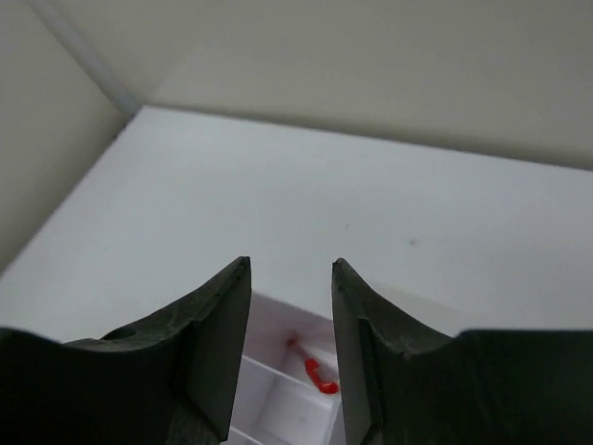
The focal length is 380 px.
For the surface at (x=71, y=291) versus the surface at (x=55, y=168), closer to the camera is the surface at (x=71, y=291).
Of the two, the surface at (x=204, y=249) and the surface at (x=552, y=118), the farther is the surface at (x=204, y=249).
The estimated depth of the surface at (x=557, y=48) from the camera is 13.1 inches.
